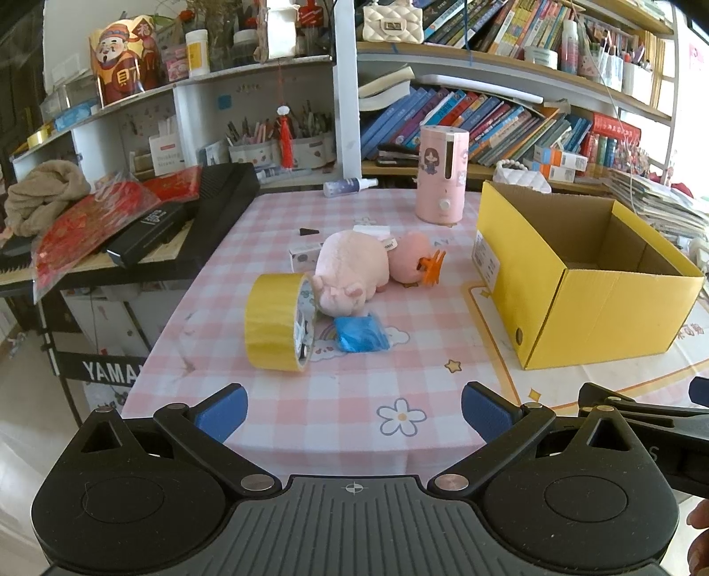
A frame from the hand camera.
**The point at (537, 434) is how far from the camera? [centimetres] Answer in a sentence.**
The camera sees the point at (537, 434) at a depth of 7.4 cm.

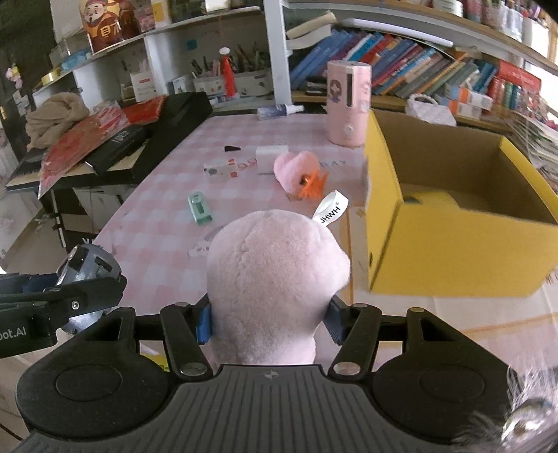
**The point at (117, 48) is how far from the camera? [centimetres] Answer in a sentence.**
The camera sees the point at (117, 48) at a depth of 63.3 cm.

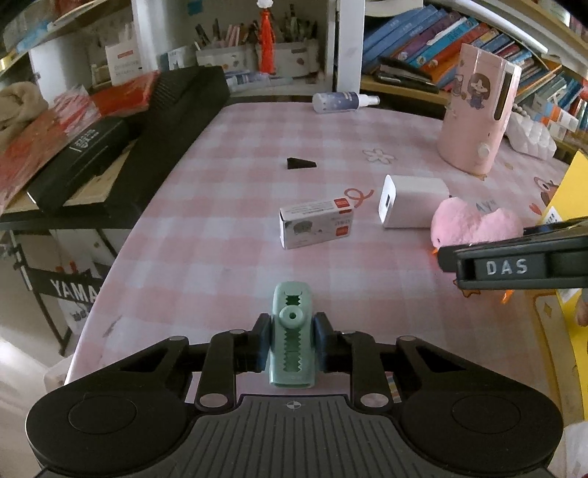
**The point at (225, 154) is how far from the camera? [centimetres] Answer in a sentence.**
The camera sees the point at (225, 154) at a depth of 30.9 cm.

